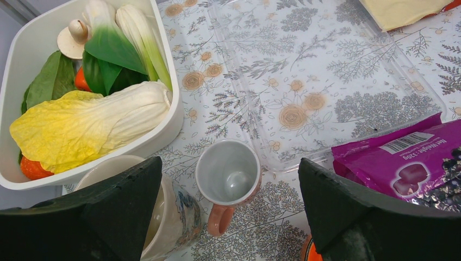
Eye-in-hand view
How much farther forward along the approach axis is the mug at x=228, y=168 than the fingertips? 8.3 centimeters.
